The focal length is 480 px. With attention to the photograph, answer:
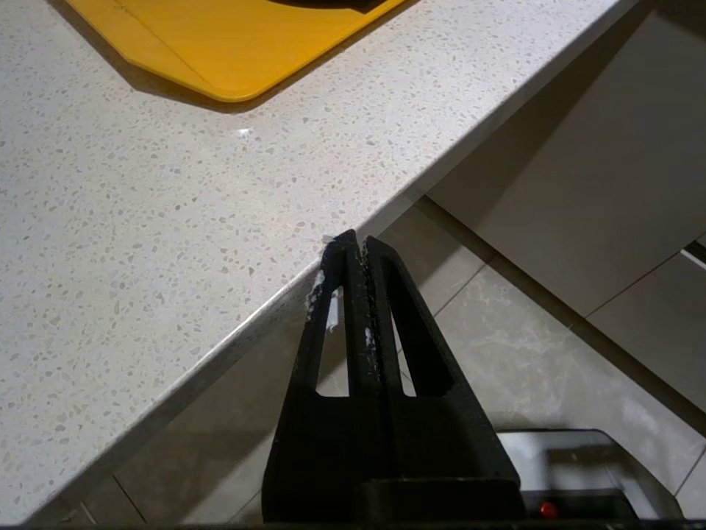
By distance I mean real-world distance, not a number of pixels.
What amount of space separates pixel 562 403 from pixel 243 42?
1048 millimetres

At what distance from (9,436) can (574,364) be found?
3.789 feet

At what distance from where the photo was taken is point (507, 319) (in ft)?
3.895

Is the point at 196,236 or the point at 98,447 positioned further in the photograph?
the point at 196,236

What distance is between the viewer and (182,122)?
31.6cm

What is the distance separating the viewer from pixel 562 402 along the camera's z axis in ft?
3.636

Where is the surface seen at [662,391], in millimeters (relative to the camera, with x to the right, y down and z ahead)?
(693, 283, 1129)

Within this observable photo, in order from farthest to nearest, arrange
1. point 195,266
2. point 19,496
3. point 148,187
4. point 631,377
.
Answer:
point 631,377
point 148,187
point 195,266
point 19,496

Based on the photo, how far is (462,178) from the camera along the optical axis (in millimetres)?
1075

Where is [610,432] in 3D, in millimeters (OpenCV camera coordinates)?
(556, 363, 1083)

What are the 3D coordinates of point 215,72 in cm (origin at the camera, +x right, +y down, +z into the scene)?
(-9.7, -13.5, 33.3)

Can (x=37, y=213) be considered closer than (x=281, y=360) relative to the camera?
Yes

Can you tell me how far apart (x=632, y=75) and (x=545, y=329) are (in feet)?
2.149

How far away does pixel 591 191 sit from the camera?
2.786 ft

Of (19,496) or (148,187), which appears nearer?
(19,496)

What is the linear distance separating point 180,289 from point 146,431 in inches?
3.03

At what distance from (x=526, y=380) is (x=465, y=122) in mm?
927

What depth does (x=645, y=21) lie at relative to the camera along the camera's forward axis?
2.023 feet

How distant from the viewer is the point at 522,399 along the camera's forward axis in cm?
110.6

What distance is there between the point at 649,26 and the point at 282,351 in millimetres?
880

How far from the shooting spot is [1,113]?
0.312 m

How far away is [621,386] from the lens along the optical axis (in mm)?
1129

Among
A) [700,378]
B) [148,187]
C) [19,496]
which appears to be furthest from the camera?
[700,378]
